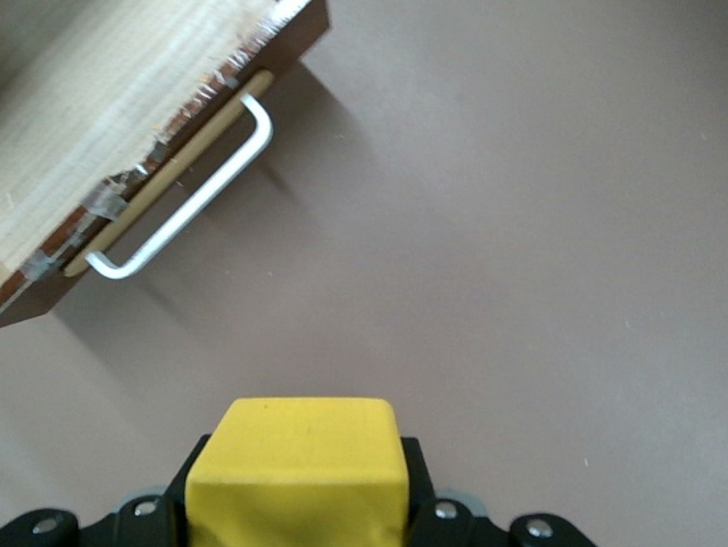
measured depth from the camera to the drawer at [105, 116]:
38.2 cm
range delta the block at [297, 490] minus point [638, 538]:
-41.2 cm
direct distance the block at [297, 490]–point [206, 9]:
37.0 cm
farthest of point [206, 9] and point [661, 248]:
point [661, 248]
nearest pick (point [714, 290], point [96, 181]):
point [96, 181]
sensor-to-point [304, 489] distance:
11.2 cm
